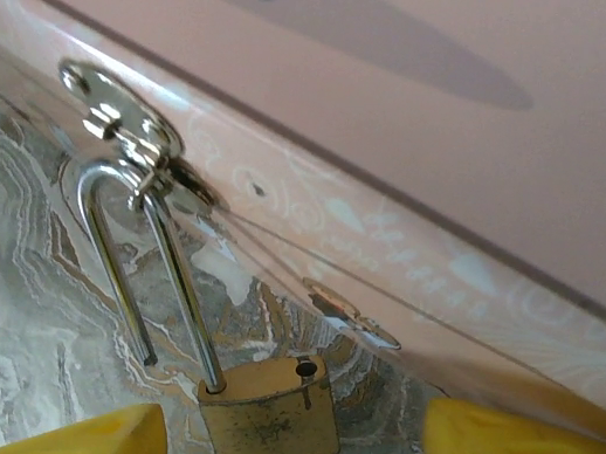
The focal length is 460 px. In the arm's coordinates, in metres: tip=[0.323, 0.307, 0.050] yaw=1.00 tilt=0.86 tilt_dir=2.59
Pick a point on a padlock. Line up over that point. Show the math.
Padlock: at (270, 420)
Where the gripper would land: (297, 426)
Offset right in the image ~ -0.006 m
Offset up in the image ~ 0.001 m
Image right, in the arm's axes = (cos(yaw), sin(yaw)) = (cos(1.00), sin(1.00)) = (0.540, 0.841)
Image up, in the arm's axes = (-sin(yaw), cos(yaw)) = (-0.841, 0.540)
Move = offset right * image right + offset up * image up = -0.006 * (0.540, 0.841) + 0.001 * (-0.841, 0.540) = (-0.004, -0.005) m
New position = tip + move = (0.323, 0.307) + (-0.004, -0.005) = (0.319, 0.302) m
Length of the move = sqrt((-0.004)**2 + (-0.005)**2) = 0.006 m
Lined up already (within 0.02 m)? 0.006 < 0.02, so yes
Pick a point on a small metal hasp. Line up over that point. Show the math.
Small metal hasp: at (119, 117)
Where the gripper would land: (297, 426)
Offset right in the image ~ -0.029 m
Offset up in the image ~ 0.047 m
Image right, in the arm's axes = (cos(yaw), sin(yaw)) = (cos(1.00), sin(1.00)) = (0.540, 0.841)
Image up, in the arm's axes = (-sin(yaw), cos(yaw)) = (-0.841, 0.540)
Move = offset right * image right + offset up * image up = -0.029 * (0.540, 0.841) + 0.047 * (-0.841, 0.540) = (-0.055, 0.001) m
New position = tip + move = (0.323, 0.307) + (-0.055, 0.001) = (0.268, 0.308) m
Length of the move = sqrt((-0.055)**2 + 0.001**2) = 0.055 m
Lined up already (within 0.02 m)? 0.055 >= 0.02, so no
